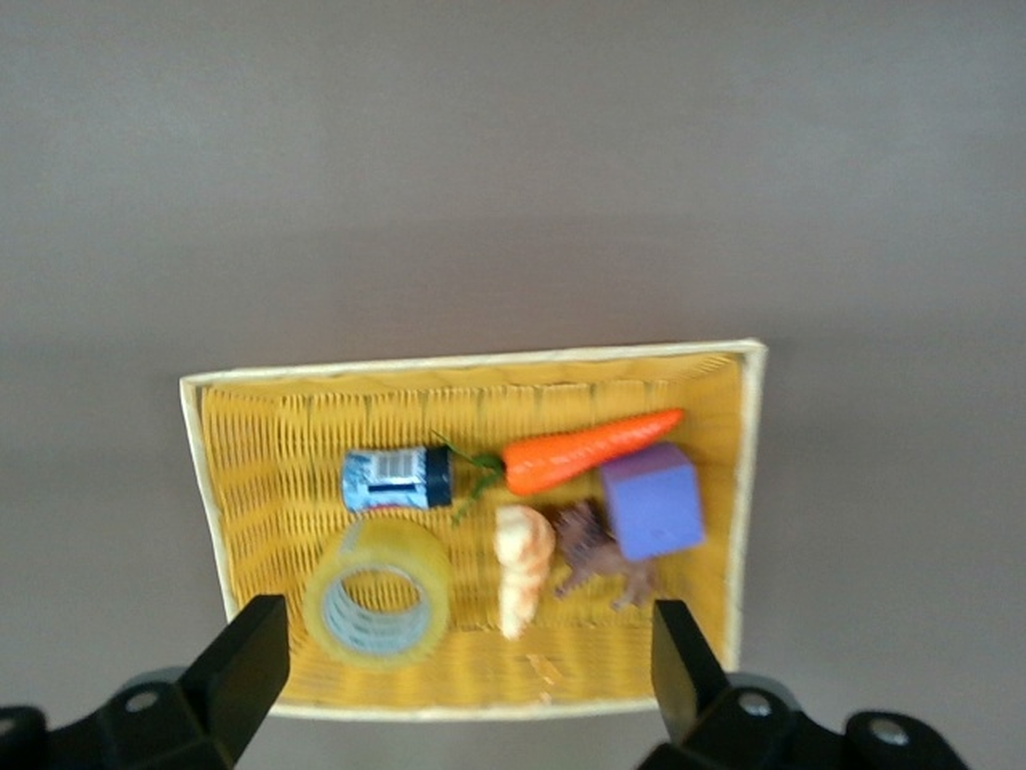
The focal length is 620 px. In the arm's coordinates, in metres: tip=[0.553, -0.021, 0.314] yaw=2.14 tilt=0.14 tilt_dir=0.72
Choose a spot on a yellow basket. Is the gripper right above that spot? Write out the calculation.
Yellow basket: at (273, 432)
Spot straight below the gripper: (488, 374)
Offset right in the image ≈ -0.168 m
Offset up in the image ≈ -0.051 m
Image right, in the arm's axes = (cos(yaw), sin(yaw)) = (cos(2.14), sin(2.14)) = (-0.539, 0.842)
Image up, in the arm's axes = (-sin(yaw), cos(yaw)) = (-0.842, -0.539)
Move = offset right × image right + offset up × image up = -0.168 × (-0.539, 0.842) + (-0.051) × (-0.842, -0.539) = (0.133, -0.114) m
Target = tip + move = (0.553, -0.021) + (0.133, -0.114) = (0.686, -0.135) m
Distance to move = √(0.133² + (-0.114)²) = 0.175 m
Lined up (within 0.02 m)? 0.175 ≥ 0.02, so no
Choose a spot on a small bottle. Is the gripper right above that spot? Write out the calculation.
Small bottle: at (411, 477)
Spot straight below the gripper: (488, 374)
Offset right in the image ≈ -0.058 m
Offset up in the image ≈ -0.073 m
Image right, in the arm's axes = (cos(yaw), sin(yaw)) = (cos(2.14), sin(2.14)) = (-0.539, 0.842)
Image up, in the arm's axes = (-sin(yaw), cos(yaw)) = (-0.842, -0.539)
Move = offset right × image right + offset up × image up = -0.058 × (-0.539, 0.842) + (-0.073) × (-0.842, -0.539) = (0.093, -0.009) m
Target = tip + move = (0.553, -0.021) + (0.093, -0.009) = (0.646, -0.030) m
Distance to move = √(0.093² + (-0.009)²) = 0.093 m
Lined up (within 0.02 m)? 0.093 ≥ 0.02, so no
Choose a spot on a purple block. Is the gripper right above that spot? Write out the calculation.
Purple block: at (653, 504)
Spot straight below the gripper: (488, 374)
Offset right in the image ≈ 0.114 m
Offset up in the image ≈ -0.092 m
Image right, in the arm's axes = (cos(yaw), sin(yaw)) = (cos(2.14), sin(2.14)) = (-0.539, 0.842)
Image up, in the arm's axes = (-sin(yaw), cos(yaw)) = (-0.842, -0.539)
Move = offset right × image right + offset up × image up = 0.114 × (-0.539, 0.842) + (-0.092) × (-0.842, -0.539) = (0.016, 0.146) m
Target = tip + move = (0.553, -0.021) + (0.016, 0.146) = (0.569, 0.125) m
Distance to move = √(0.016² + 0.146²) = 0.147 m
Lined up (within 0.02 m)? 0.147 ≥ 0.02, so no
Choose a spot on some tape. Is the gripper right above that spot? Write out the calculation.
Tape: at (358, 634)
Spot straight below the gripper: (488, 374)
Offset right in the image ≈ -0.110 m
Offset up in the image ≈ -0.215 m
Image right, in the arm's axes = (cos(yaw), sin(yaw)) = (cos(2.14), sin(2.14)) = (-0.539, 0.842)
Image up, in the arm's axes = (-sin(yaw), cos(yaw)) = (-0.842, -0.539)
Move = offset right × image right + offset up × image up = -0.110 × (-0.539, 0.842) + (-0.215) × (-0.842, -0.539) = (0.240, 0.023) m
Target = tip + move = (0.553, -0.021) + (0.240, 0.023) = (0.793, 0.002) m
Distance to move = √(0.240² + 0.023²) = 0.241 m
Lined up (within 0.02 m)? 0.241 ≥ 0.02, so no
